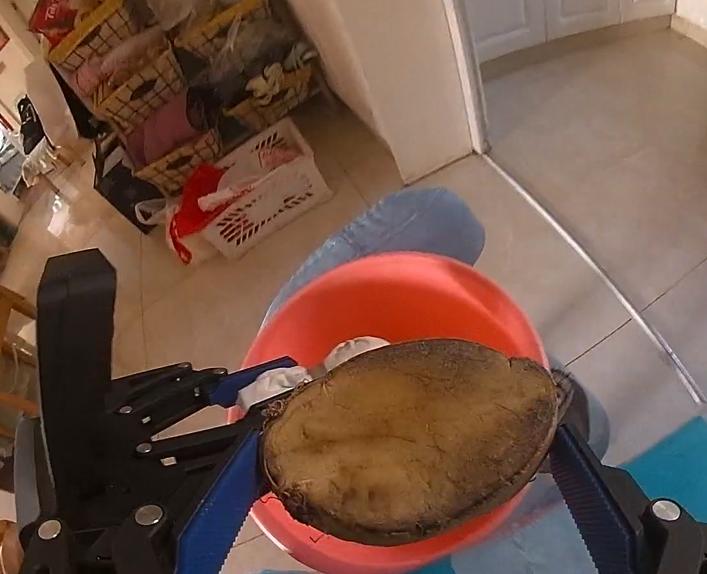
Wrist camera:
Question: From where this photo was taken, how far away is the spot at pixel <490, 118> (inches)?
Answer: About 41.4 in.

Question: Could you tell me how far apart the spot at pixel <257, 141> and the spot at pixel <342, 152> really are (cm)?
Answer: Looks like 26.8 cm.

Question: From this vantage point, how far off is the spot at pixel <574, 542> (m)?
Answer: The spot at pixel <574, 542> sits about 0.104 m away.

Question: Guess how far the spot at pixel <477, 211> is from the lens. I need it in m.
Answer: I'd say 0.904 m.

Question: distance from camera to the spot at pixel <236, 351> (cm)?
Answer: The camera is 95.7 cm from the spot at pixel <236, 351>.

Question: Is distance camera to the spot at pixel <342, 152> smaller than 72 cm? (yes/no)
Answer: No.

